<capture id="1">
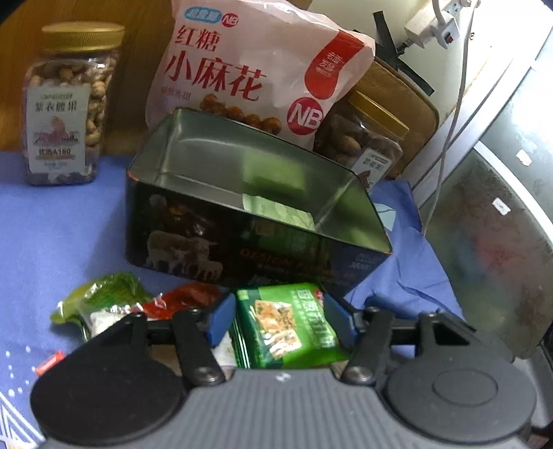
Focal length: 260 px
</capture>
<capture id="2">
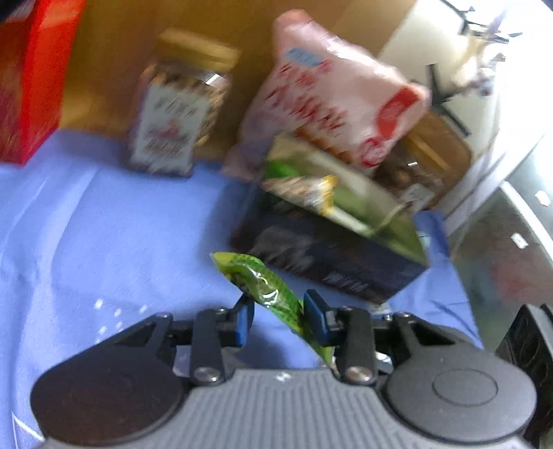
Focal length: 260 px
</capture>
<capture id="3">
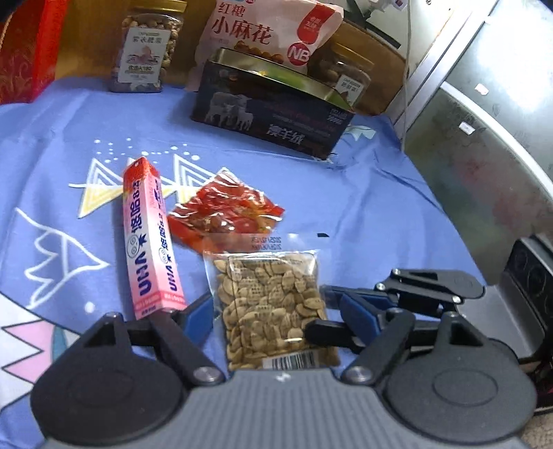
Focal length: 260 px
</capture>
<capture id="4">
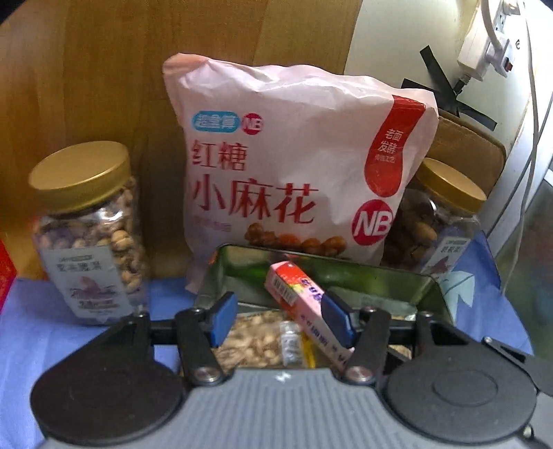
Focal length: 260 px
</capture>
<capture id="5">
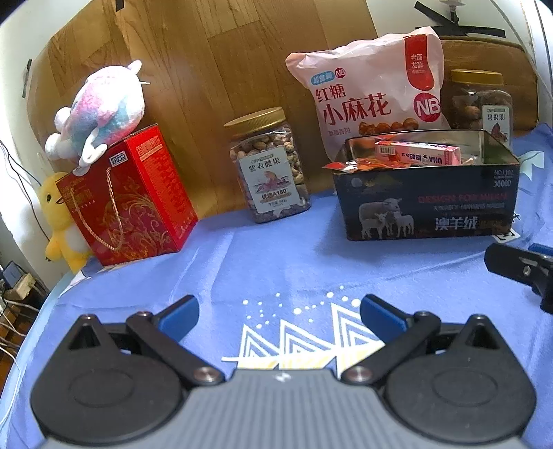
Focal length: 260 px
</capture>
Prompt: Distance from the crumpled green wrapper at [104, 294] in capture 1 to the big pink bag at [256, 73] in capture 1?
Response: 226 mm

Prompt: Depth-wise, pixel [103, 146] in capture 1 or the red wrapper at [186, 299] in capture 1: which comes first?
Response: the red wrapper at [186, 299] in capture 1

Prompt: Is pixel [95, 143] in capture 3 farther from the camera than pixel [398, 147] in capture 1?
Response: no

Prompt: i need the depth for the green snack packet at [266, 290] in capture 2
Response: 137 mm

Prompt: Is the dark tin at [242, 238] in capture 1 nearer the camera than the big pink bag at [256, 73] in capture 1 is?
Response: yes

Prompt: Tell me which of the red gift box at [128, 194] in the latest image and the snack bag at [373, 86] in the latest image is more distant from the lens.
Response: the red gift box

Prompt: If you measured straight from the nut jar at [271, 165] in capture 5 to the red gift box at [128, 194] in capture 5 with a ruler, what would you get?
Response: 221 mm

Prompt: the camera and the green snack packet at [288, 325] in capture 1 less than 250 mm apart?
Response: yes

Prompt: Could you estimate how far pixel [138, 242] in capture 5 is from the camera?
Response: 388 mm

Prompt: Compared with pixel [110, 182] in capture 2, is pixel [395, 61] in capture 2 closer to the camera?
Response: no

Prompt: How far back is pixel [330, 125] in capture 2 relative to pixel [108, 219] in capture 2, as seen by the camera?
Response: 93 mm

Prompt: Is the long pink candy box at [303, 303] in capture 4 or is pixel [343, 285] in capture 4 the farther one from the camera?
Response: pixel [343, 285] in capture 4

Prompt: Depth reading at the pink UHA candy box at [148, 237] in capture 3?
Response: 132 mm

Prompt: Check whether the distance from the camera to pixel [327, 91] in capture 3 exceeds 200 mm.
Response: yes

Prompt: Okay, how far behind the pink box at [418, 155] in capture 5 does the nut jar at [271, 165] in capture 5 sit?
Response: 86 mm

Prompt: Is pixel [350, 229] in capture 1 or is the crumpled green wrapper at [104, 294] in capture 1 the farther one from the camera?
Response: pixel [350, 229] in capture 1

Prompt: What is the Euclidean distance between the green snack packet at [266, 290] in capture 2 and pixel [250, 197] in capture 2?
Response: 110 mm

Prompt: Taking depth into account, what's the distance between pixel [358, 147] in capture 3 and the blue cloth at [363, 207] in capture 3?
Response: 191 mm

